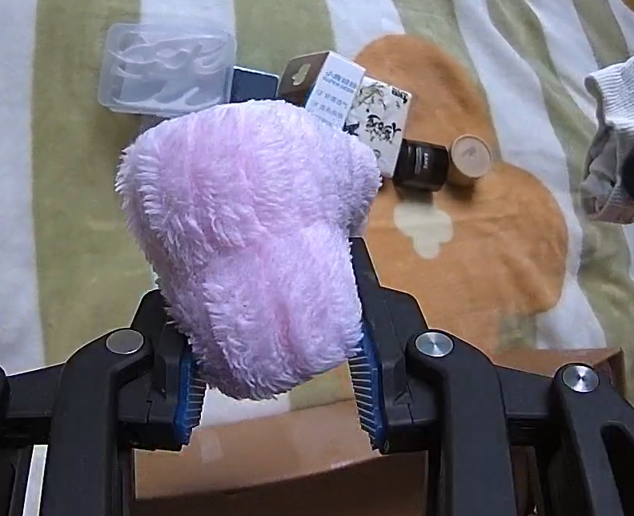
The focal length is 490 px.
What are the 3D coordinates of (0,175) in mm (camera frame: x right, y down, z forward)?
(-181, -38, 241)

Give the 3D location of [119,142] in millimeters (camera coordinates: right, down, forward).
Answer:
(-121, -67, 280)

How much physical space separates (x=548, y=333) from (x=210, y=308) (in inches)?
14.10

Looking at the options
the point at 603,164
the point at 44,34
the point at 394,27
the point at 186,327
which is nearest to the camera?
the point at 186,327

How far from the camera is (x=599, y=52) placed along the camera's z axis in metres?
0.46

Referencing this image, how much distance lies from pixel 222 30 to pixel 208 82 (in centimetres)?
5.3

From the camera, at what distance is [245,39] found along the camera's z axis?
307mm

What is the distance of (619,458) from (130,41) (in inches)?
11.77

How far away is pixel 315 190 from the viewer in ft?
0.27

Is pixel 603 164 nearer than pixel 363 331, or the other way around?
pixel 363 331

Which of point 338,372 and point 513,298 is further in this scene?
point 513,298

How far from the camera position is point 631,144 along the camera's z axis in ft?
0.51

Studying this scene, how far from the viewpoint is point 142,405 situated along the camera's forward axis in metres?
0.07

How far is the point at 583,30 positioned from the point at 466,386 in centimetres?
54.4

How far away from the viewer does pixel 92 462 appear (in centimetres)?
5.8

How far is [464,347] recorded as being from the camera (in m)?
0.08

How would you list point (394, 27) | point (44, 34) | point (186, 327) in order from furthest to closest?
point (394, 27) > point (44, 34) > point (186, 327)

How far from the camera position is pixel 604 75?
0.16 meters

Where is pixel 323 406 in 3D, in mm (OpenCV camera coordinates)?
(5, 93, 299)

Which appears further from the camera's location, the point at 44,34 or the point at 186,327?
the point at 44,34

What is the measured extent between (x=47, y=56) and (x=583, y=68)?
500 millimetres

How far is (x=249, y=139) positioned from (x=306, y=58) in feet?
0.78

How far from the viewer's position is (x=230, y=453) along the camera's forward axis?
0.22 m
